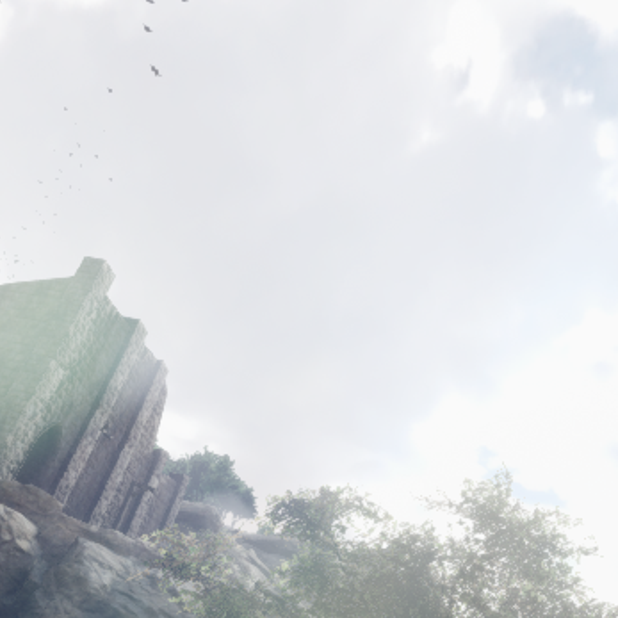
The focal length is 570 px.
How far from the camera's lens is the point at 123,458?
32.5 metres

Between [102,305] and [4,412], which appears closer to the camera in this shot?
[4,412]

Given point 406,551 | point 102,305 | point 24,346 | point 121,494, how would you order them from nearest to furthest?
point 406,551
point 24,346
point 102,305
point 121,494

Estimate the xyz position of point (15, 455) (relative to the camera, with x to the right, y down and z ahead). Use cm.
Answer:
(-1311, 655, 2342)

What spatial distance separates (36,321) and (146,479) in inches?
567

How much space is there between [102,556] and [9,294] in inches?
644

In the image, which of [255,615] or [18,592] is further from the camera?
[18,592]

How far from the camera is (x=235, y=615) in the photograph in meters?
9.46

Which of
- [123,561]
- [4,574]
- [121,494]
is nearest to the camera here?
[4,574]

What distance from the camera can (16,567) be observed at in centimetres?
1663

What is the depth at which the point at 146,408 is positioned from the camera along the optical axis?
1358 inches

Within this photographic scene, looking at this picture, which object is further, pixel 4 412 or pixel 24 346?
pixel 24 346

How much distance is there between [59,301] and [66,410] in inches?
216

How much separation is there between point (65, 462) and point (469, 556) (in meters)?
24.7

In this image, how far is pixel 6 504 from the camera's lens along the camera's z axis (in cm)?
1883

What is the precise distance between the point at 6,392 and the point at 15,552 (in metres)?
10.1

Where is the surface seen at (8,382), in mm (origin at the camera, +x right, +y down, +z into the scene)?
(-14172, 3495, 25044)

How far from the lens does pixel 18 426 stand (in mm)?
23473

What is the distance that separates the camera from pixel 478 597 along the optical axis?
29.1 feet

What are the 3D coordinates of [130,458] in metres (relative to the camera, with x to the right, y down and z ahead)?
(-11.33, 9.56, 34.02)

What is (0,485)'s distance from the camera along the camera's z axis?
62.4 feet

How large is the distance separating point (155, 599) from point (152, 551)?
279cm

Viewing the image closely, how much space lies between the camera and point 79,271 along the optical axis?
2836 centimetres
